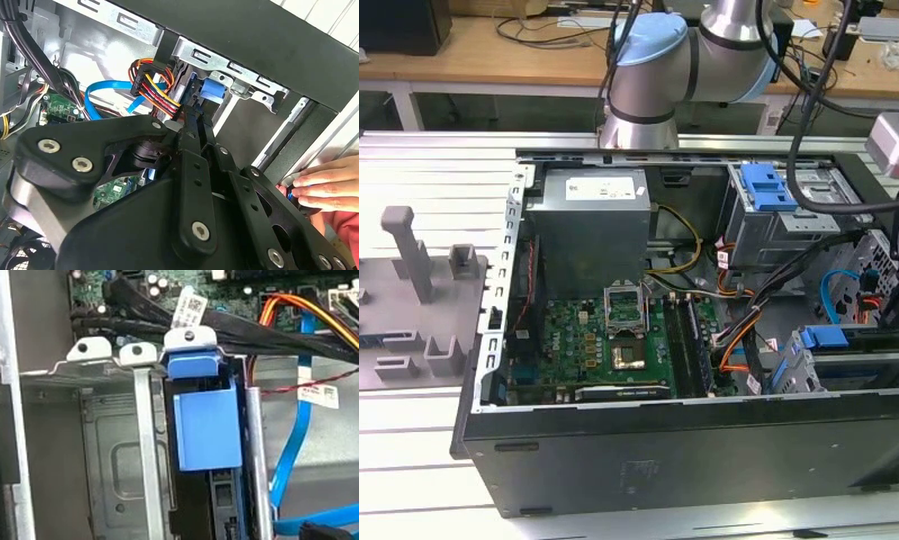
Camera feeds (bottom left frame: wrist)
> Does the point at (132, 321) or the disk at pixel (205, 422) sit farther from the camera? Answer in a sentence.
In terms of distance to the camera, between the point at (132, 321) and the disk at pixel (205, 422) the larger belongs to the point at (132, 321).
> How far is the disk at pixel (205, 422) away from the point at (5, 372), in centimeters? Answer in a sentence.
Taking depth into account, the disk at pixel (205, 422) and the point at (5, 372) are 6.6 centimeters apart.
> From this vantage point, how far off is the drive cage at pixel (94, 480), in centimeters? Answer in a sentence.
The drive cage at pixel (94, 480) has a depth from the camera of 33.2 centimeters.
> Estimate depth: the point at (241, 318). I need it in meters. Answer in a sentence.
Seen from the camera, the point at (241, 318) lies at a depth of 0.241 meters.
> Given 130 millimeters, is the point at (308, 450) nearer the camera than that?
No.
